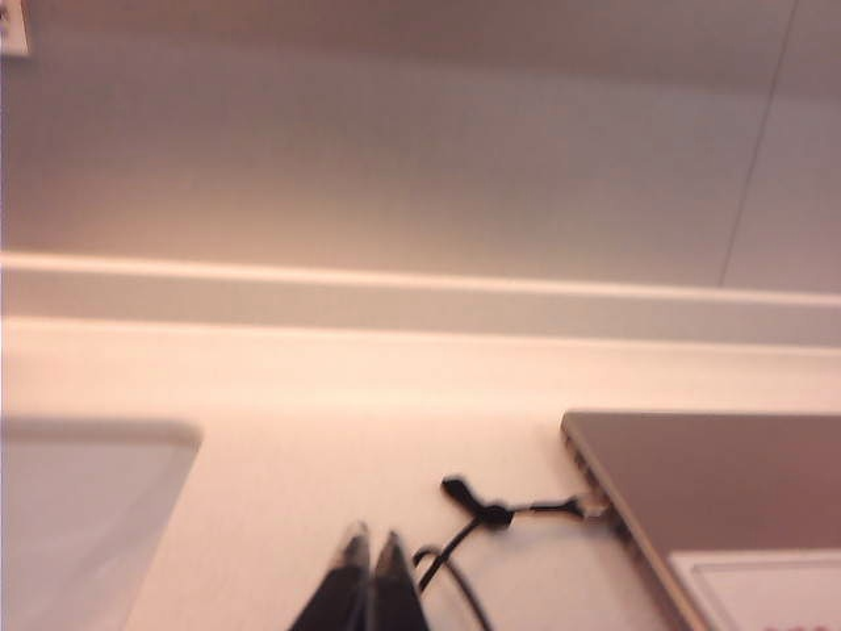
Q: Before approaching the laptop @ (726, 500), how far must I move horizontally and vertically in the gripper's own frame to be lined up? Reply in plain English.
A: Move the gripper 6.4 inches right and 6.3 inches down.
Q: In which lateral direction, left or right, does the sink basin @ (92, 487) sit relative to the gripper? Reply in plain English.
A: It's left for the sink basin @ (92, 487).
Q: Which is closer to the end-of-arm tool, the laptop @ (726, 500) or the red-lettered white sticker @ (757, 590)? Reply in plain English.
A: Closest is the red-lettered white sticker.
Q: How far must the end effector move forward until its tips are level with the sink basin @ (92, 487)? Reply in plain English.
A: 6.8 inches from the fingertips.
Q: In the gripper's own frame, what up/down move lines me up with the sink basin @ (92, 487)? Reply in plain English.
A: Move 6.2 inches down.
